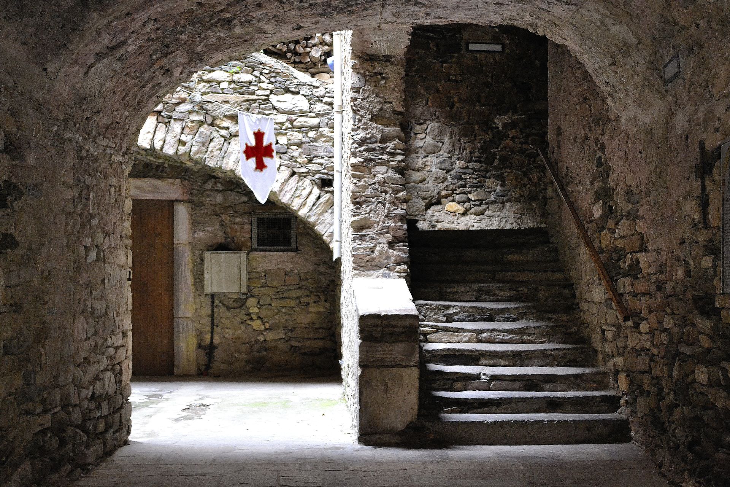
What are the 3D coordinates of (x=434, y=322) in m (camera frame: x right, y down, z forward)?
(0.53, 0.61, 4.89)

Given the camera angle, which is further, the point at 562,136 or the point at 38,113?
the point at 562,136

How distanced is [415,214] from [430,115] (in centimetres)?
94

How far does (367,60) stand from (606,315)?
2.81 meters

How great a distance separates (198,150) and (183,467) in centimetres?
396

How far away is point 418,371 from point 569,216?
6.52 ft

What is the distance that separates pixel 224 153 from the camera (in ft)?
22.1

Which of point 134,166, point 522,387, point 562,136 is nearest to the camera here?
point 522,387

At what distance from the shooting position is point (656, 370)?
3.52 m

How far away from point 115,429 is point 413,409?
1869mm

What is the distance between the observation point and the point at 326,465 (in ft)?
11.7

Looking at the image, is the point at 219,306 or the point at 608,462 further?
the point at 219,306

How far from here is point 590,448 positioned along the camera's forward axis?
3824 mm

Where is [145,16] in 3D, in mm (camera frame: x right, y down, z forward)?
(-1035, -1071, 2979)

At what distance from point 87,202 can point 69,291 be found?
0.55 m

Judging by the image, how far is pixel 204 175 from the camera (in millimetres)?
7891

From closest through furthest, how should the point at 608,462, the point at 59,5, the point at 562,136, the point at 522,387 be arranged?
1. the point at 59,5
2. the point at 608,462
3. the point at 522,387
4. the point at 562,136

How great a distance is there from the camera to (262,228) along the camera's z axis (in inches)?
315

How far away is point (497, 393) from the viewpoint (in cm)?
423

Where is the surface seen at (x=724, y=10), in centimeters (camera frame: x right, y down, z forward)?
(145, -94, 255)

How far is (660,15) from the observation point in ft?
9.46

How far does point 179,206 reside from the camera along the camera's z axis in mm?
7867

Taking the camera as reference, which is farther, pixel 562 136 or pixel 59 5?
pixel 562 136
